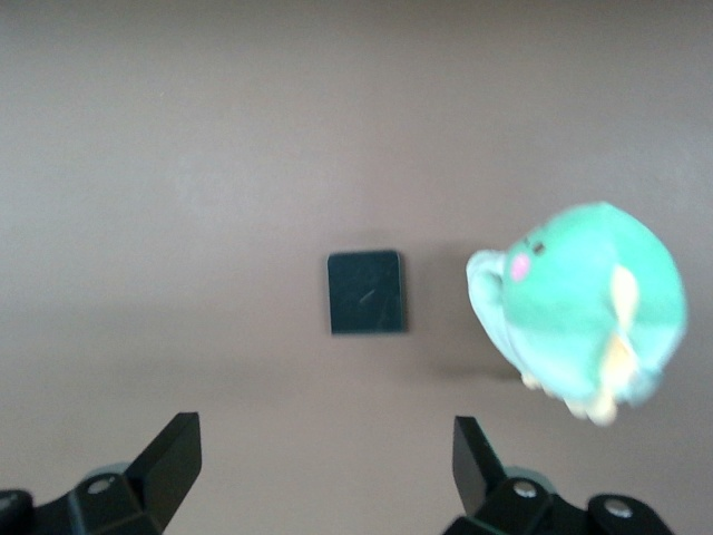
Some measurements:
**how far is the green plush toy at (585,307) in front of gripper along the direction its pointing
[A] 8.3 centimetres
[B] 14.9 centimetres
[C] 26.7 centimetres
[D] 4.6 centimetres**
[A]

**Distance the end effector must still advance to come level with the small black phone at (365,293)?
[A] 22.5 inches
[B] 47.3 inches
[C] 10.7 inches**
[C]

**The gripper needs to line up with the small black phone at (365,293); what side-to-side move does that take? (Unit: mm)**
right by 20 millimetres

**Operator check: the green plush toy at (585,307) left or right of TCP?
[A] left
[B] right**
[B]

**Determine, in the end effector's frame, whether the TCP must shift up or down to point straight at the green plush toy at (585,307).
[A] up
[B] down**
[A]

